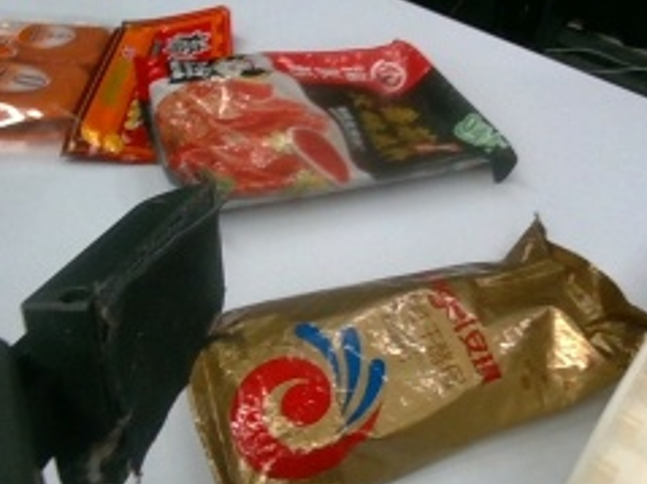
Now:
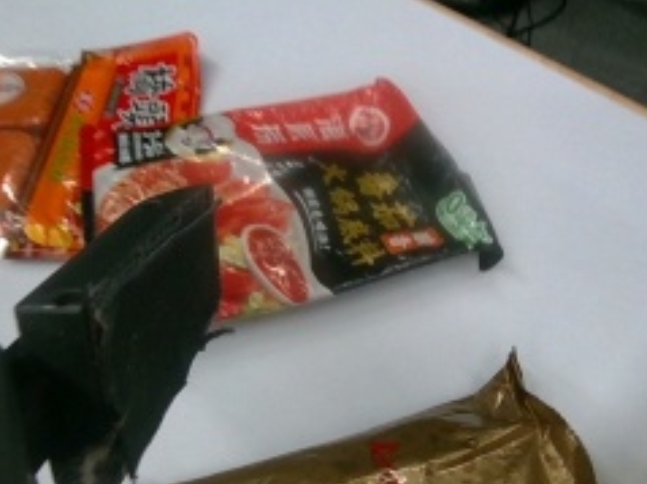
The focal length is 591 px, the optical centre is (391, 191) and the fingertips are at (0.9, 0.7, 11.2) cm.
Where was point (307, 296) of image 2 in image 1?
[348, 177]
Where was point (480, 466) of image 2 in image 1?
[518, 284]
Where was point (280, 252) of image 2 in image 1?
[322, 145]
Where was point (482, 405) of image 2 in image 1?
[510, 260]
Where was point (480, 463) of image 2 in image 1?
[518, 283]
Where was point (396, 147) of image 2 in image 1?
[412, 91]
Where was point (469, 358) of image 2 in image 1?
[490, 239]
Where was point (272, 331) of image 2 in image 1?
[315, 210]
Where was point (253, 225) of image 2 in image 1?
[296, 127]
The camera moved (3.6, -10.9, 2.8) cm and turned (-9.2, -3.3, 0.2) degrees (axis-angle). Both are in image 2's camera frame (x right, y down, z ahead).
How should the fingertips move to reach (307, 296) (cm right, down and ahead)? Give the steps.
In image 1: (348, 177)
Lens distortion: small
With the camera's turn undone = (348, 177) rotated by (9.2, 3.3, -0.2) degrees = (382, 81)
Shift in y = 81 - 296 = -215 px
Pixels from centre = 81 - 191 = -110 px
Depth = (focal length · move down - pixels from centre · move ahead) / shift = (591 · (-10.9) - (-110) · 2.8) / (-215) = (-6441.9 - (-308)) / (-215) = -6133.9 / (-215) = 28.5 cm
Right of the camera = (x - centre x) · depth / focal length = (307 - 391) · 28.5 / 591 = -4.1 cm
Down from the camera = (y - centre y) · depth / focal length = (296 - 191) · 28.5 / 591 = 5.1 cm
From the fingertips = (right, down, depth) - fingertips = (-4.1, 5.1, 28.5) - (0.9, 0.7, 11.2) = (-5.0, 4.4, 17.3) cm
Between the fingers? no
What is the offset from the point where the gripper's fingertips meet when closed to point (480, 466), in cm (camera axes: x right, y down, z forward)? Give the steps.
In image 1: (518, 284)
Lens distortion: small
With the camera's turn undone = (518, 284) rotated by (9.2, 3.3, -0.2) degrees = (553, 188)
Shift in y = 188 - 466 = -278 px
Pixels from centre = 188 - 191 = -3 px
Depth = (focal length · move down - pixels from centre · move ahead) / shift = (591 · (-10.9) - (-3) · 2.8) / (-278) = (-6441.9 - (-8.4)) / (-278) = -6433.5 / (-278) = 23.1 cm
Right of the camera ≈ 3.5 cm
Down from the camera ≈ 10.9 cm
From the fingertips = (right, down, depth) - fingertips = (3.5, 10.9, 23.1) - (0.9, 0.7, 11.2) = (2.6, 10.2, 11.9) cm
Between the fingers? no
